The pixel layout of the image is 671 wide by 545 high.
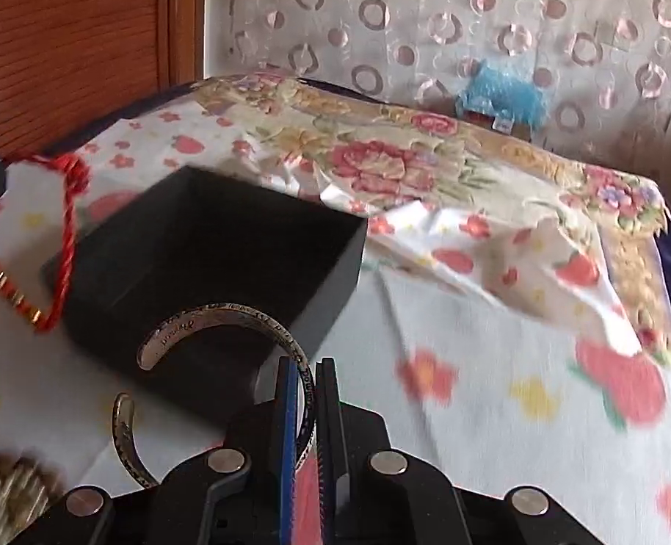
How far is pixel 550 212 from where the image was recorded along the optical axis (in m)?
0.98

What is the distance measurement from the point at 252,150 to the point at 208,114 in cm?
18.7

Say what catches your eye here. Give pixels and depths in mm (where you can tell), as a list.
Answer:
- open silver metal cuff bangle [220,319]
- strawberry-print bedsheet [492,427]: 216 mm
- red twisted cord bracelet [62,236]
- open black square box [228,236]: 289 mm

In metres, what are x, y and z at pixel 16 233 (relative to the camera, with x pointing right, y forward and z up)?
(-0.250, 0.291, 0.029)

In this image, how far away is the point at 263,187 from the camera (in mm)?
262

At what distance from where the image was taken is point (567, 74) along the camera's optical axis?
1.61 m

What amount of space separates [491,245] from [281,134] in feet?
2.00

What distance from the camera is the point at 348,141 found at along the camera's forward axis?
3.743 ft

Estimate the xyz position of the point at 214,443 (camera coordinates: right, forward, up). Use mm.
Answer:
(-55, 194, -79)

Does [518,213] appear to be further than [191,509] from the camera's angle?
Yes

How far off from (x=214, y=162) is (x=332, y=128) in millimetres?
394

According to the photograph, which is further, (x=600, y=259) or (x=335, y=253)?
(x=600, y=259)

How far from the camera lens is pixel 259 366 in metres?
0.16

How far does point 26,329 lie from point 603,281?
0.72 metres

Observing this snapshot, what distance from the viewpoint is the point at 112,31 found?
950 mm

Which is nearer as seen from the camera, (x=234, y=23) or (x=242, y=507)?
(x=242, y=507)

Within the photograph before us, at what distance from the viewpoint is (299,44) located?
1.95m

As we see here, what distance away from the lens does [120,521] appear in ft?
0.21
